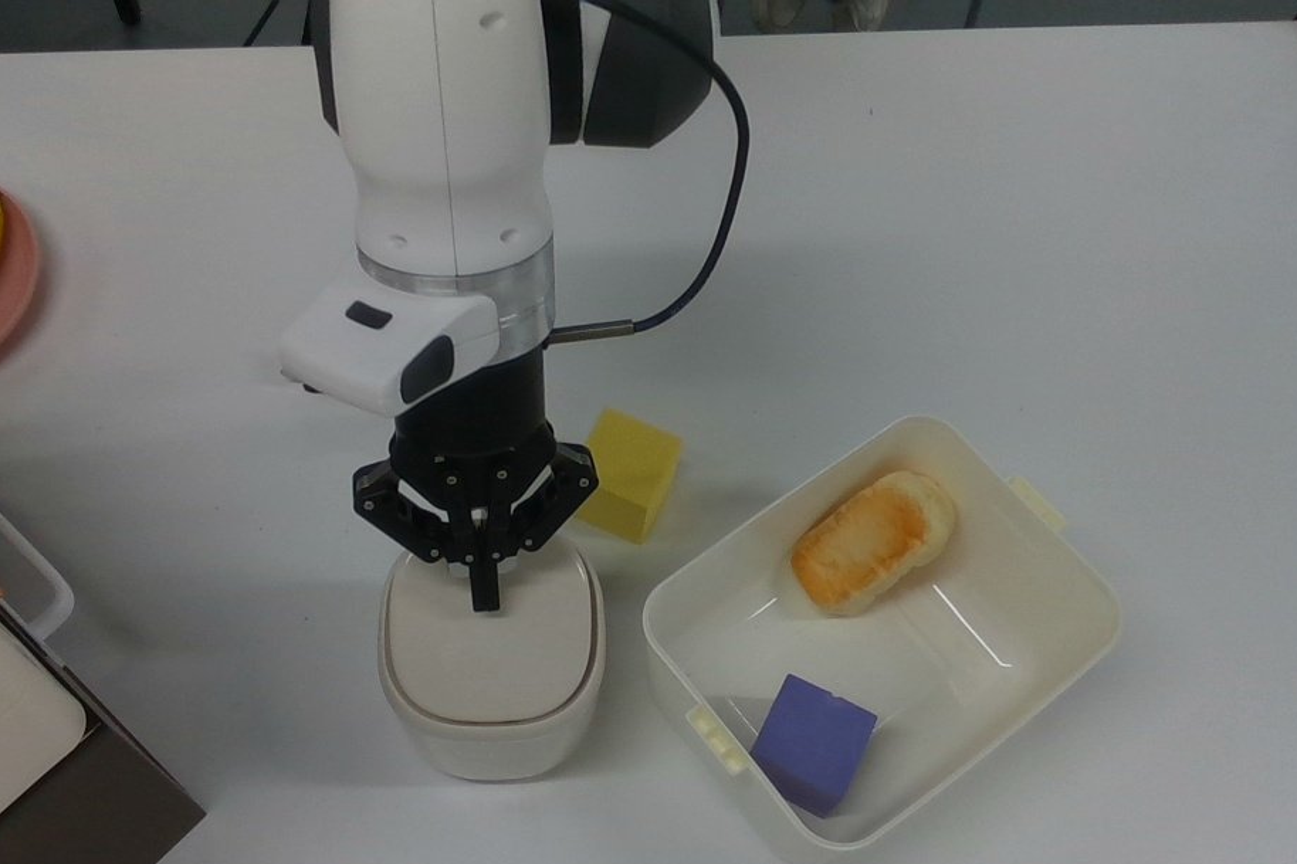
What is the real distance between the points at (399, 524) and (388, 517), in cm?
0.8
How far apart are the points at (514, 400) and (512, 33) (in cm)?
17.1
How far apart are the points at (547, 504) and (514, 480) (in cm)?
2.6
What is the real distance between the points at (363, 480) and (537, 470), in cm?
8.9
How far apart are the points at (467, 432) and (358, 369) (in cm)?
8.3
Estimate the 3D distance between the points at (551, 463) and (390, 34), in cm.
24.4
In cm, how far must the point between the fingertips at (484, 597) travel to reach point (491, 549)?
4.9
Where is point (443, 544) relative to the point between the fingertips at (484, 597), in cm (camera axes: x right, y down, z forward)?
-1.9, -3.2, -4.0
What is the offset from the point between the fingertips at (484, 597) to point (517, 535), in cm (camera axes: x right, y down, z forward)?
2.0, -3.6, -3.6
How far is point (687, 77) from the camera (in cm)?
57.6
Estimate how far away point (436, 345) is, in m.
0.531
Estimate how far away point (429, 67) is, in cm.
47.4
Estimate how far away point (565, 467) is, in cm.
65.6
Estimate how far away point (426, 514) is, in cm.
67.7
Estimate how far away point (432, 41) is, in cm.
46.9
